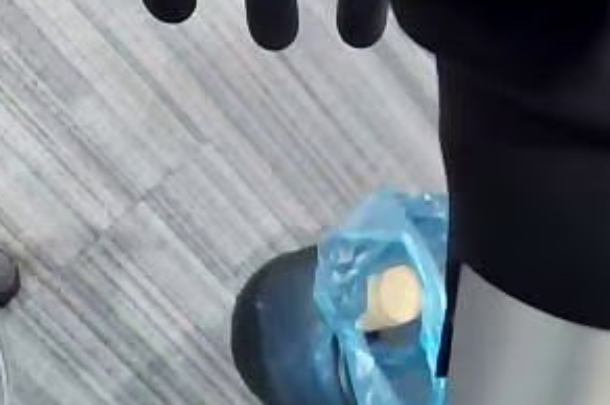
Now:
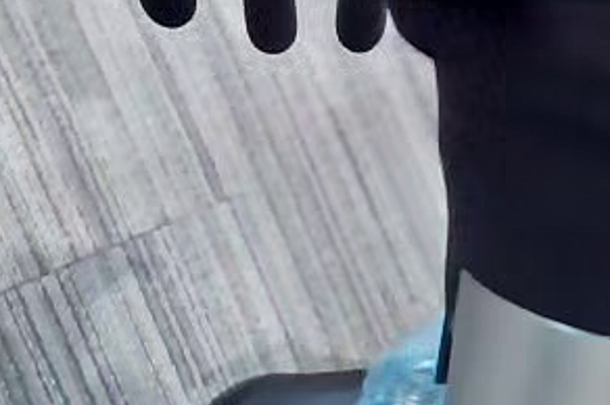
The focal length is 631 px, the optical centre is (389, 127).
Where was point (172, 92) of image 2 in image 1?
[140, 76]
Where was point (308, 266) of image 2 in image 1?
[286, 175]
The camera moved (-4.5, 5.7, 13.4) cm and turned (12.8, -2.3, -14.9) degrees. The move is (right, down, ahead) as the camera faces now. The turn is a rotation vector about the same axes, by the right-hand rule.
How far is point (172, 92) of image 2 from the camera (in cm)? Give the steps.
Same point in image 1: (140, 76)
Lens distortion: small
Without the rotation = (140, 76) rotated by (-12.8, 2.3, 14.9) degrees = (172, 157)
Disparity in y = 157 - 92 = 65 px
Pixels from centre = 157 - 127 = 30 px
Depth = (focal length * move down - pixels from centre * move ahead) / disparity = (631 * 5.7 - 30 * 13.4) / 65 = (3596.7 - 402) / 65 = 3194.7 / 65 = 49.1 cm
